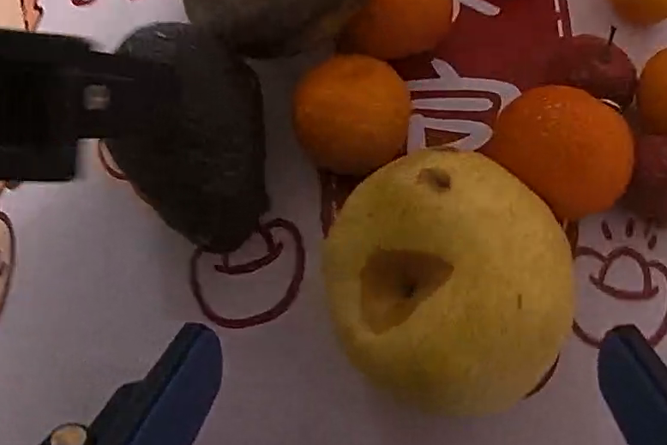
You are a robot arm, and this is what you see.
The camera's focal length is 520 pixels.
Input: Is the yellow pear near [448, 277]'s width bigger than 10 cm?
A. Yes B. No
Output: B. No
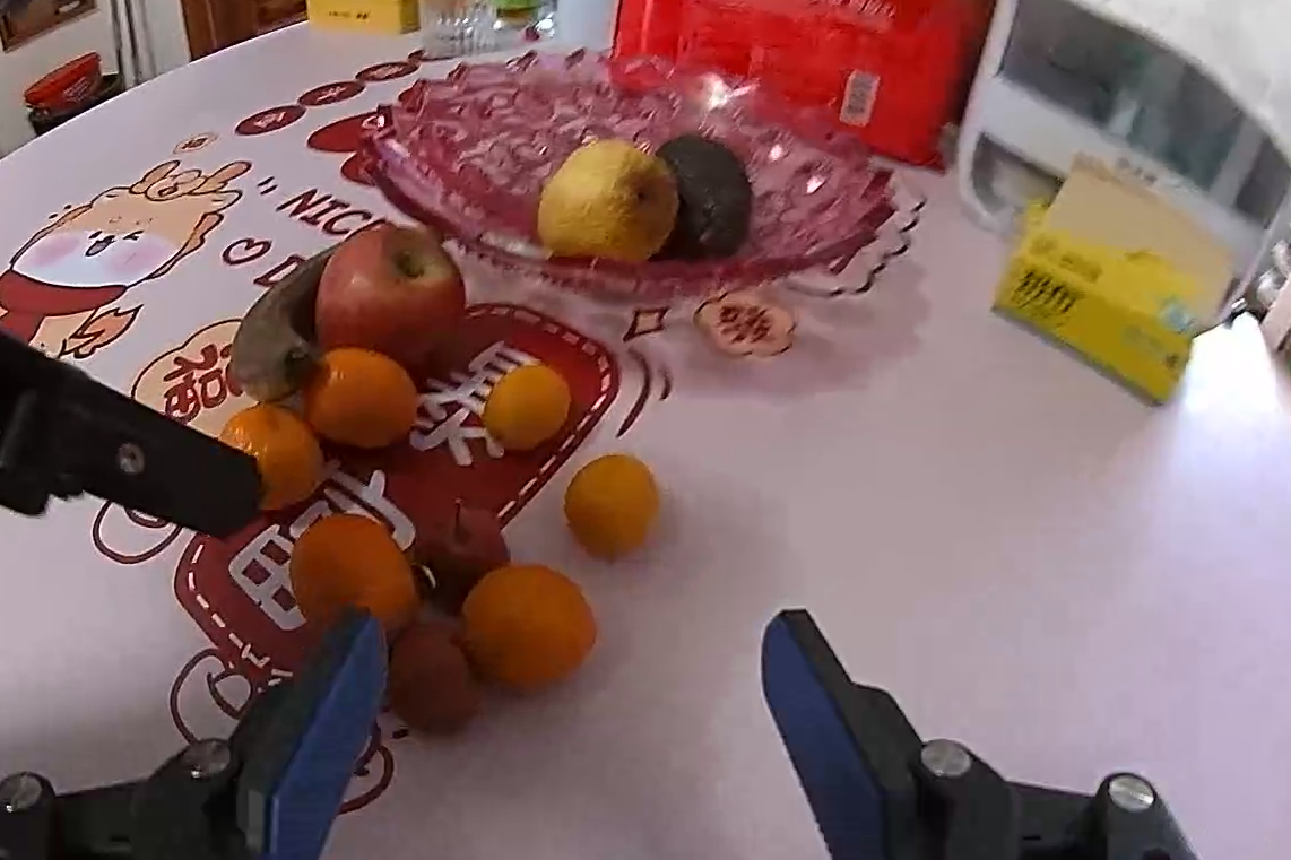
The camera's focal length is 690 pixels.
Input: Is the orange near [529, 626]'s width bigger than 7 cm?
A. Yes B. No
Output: B. No
